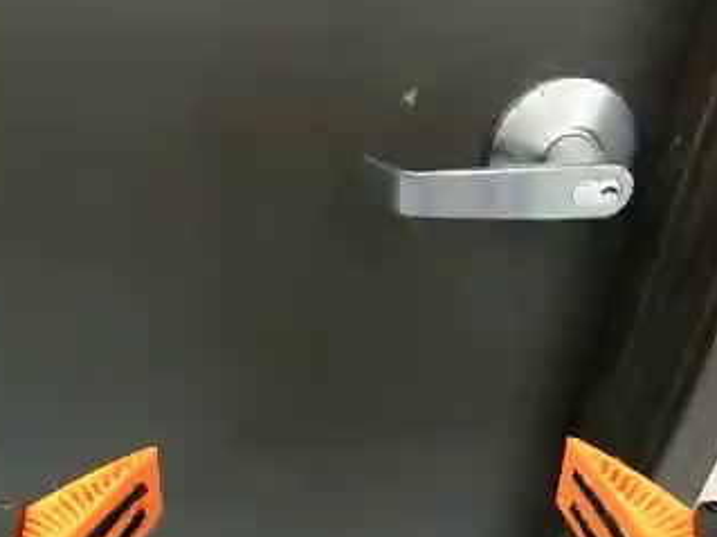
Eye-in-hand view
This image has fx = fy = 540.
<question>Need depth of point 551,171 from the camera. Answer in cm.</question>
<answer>27.7</answer>
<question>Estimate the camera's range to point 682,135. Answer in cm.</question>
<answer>32.2</answer>
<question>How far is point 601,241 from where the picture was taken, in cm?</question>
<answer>36.8</answer>
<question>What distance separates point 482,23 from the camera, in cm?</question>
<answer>31.3</answer>
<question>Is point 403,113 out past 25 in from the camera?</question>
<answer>no</answer>
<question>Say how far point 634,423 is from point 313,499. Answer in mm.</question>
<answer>269</answer>
